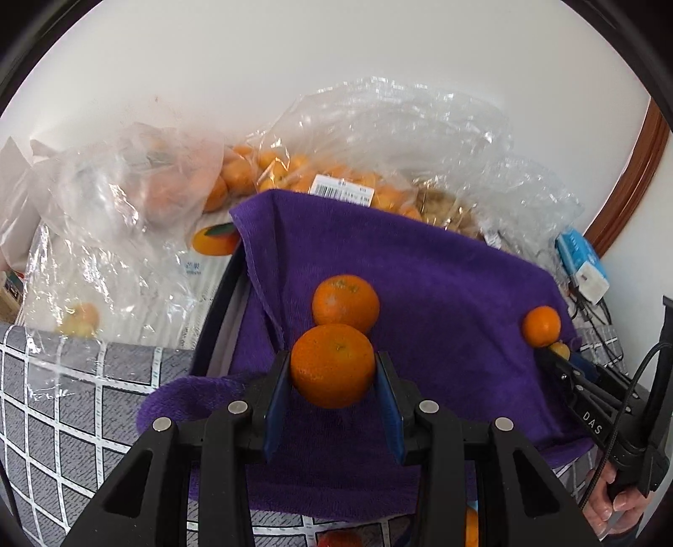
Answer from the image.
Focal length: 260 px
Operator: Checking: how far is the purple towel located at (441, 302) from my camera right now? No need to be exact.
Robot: 201 mm
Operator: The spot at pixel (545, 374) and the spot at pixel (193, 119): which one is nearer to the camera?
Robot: the spot at pixel (545, 374)
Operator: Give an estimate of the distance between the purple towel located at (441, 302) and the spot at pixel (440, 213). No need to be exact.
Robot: 104 mm
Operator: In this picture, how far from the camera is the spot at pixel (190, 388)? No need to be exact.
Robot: 91 mm
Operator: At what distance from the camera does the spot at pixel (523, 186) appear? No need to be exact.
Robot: 246 mm
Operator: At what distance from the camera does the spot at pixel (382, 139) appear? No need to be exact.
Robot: 237 mm
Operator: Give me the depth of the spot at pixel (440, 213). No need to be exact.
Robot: 246 mm
